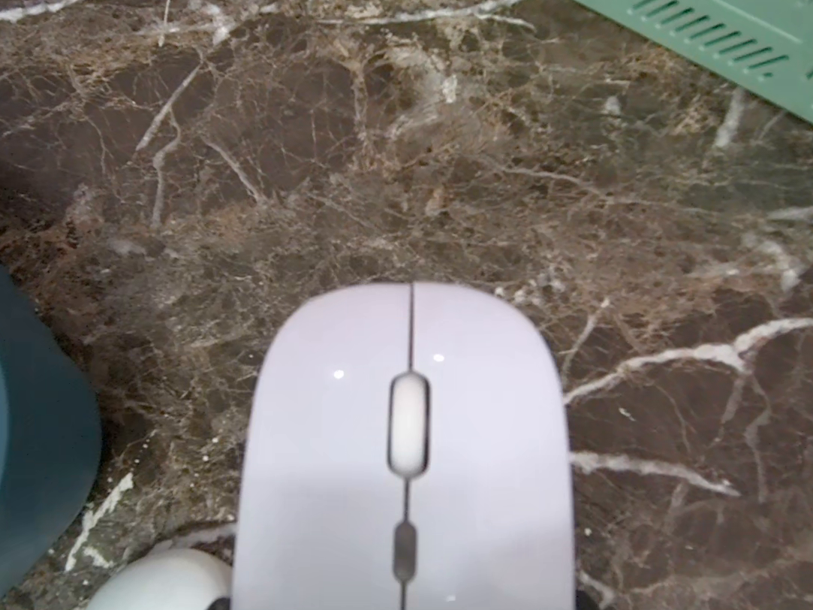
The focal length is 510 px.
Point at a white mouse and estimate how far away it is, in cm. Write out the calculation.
Location: (402, 594)
Opposite edges: (239, 535), (572, 535)
Span in the image = 572 - 239 = 333 px
True span ~ 5.4 cm
Depth = focal length * true span / span in the image = 510 * 5.4 / 333 = 8.3 cm
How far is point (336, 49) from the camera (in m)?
0.220
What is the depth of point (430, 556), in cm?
8.1
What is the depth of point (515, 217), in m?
0.204
